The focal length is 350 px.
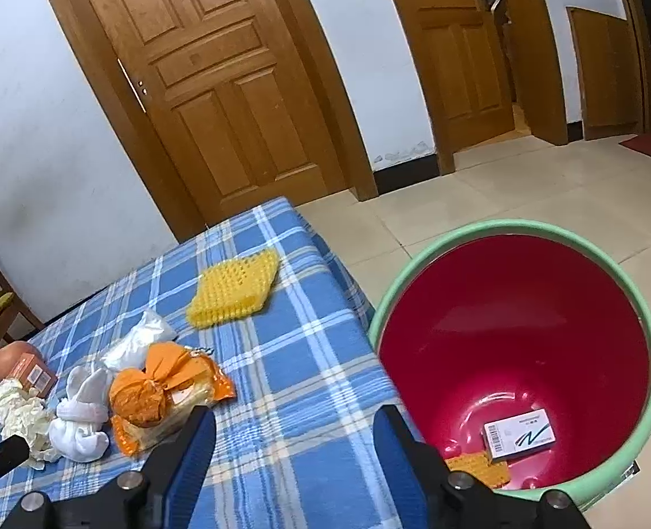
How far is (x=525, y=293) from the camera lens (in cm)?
32.0

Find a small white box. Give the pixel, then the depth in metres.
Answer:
[519, 432], 0.347 metres

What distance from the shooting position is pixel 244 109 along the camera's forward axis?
1.571 m

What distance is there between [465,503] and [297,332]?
0.196 metres

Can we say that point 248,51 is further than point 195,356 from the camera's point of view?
Yes

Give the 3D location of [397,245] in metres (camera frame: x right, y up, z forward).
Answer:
(0.273, 0.075, 1.315)

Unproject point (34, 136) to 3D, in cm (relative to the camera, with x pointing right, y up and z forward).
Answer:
(-129.2, 67.1, 113.4)

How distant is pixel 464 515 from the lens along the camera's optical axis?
5.8 centimetres

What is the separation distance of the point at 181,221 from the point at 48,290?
0.902 metres

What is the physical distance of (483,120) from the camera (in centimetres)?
190.8

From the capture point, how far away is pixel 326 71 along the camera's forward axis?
4.426ft

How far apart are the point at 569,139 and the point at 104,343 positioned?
2439 millimetres

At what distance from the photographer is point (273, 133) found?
1.659m

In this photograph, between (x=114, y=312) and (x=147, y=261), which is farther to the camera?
(x=147, y=261)

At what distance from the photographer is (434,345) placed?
14.00 inches

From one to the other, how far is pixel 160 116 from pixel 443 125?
136.2 centimetres

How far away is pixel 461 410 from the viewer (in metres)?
0.404

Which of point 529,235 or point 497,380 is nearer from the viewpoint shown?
point 529,235
